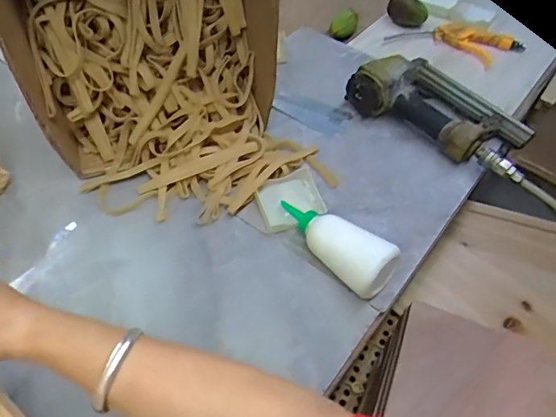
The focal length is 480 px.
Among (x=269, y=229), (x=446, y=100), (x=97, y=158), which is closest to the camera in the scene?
(x=269, y=229)

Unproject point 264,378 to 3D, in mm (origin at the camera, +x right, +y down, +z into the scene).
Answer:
(-9, 115, 320)

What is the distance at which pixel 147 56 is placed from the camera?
1.943 feet

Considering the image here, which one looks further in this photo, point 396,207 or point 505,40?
point 505,40

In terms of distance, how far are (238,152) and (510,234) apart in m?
0.70

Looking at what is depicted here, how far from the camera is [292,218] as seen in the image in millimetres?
577

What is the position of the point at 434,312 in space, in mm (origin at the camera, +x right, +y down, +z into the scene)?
(212, 141, 643)

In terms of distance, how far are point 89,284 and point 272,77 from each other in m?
0.33

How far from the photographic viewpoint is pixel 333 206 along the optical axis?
612 mm

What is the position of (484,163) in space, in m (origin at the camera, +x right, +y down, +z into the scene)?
(0.276, -0.061, 0.637)

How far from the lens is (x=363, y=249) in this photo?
0.50 meters

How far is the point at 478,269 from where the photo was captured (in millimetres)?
962

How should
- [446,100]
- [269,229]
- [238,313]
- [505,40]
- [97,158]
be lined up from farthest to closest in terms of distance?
[505,40] > [446,100] > [97,158] > [269,229] > [238,313]

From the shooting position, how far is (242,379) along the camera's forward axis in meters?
0.32

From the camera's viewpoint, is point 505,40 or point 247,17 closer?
point 247,17

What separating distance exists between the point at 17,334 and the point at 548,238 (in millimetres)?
1025

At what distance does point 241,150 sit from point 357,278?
0.722ft

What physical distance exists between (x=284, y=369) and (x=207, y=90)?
13.88 inches

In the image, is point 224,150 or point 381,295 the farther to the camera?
point 224,150

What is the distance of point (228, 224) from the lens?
584 millimetres

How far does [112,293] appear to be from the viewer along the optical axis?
519 mm

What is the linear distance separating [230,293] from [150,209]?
0.15 m

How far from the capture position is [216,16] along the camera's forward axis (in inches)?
23.54
